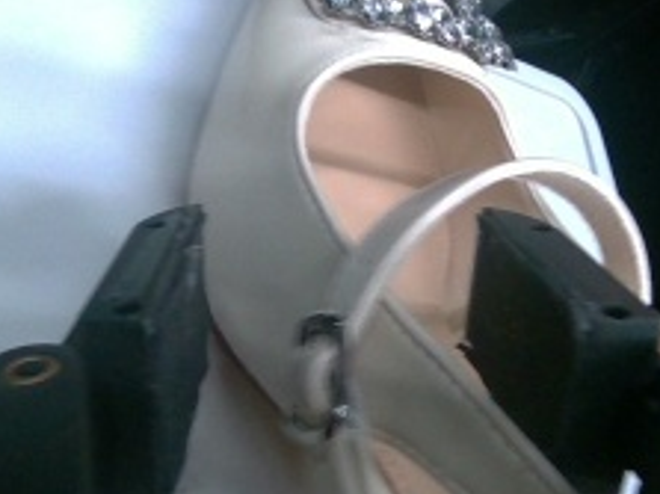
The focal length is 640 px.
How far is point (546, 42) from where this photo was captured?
4.561 feet

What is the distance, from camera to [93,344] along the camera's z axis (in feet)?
0.238

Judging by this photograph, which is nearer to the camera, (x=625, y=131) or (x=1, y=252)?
(x=1, y=252)

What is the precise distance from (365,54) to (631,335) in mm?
90

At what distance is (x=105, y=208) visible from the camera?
0.133m

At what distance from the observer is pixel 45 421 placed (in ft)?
0.194

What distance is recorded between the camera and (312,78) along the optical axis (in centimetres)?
13.2

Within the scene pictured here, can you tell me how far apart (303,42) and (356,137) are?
3.8cm

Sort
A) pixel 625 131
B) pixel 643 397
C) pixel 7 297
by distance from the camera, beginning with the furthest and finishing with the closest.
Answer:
1. pixel 625 131
2. pixel 7 297
3. pixel 643 397

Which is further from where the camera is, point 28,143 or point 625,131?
point 625,131

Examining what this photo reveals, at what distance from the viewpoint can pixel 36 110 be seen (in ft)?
0.428

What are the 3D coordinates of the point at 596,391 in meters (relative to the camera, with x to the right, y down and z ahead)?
(0.031, 0.017, 0.077)

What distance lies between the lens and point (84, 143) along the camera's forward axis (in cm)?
13.5

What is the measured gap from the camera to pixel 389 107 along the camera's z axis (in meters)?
0.176

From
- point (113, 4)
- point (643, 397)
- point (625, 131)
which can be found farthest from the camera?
point (625, 131)

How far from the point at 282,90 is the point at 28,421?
9.4 cm

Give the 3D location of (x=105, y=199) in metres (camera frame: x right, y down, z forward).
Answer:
(-0.048, -0.010, 0.134)

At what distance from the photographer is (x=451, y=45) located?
0.165 metres

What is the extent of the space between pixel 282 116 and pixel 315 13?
0.131ft

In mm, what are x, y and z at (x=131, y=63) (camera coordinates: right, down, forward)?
(-47, -43, 147)

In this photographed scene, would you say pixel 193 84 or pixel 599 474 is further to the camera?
pixel 193 84

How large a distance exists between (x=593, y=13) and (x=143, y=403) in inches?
56.45

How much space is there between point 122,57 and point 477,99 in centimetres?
9.0
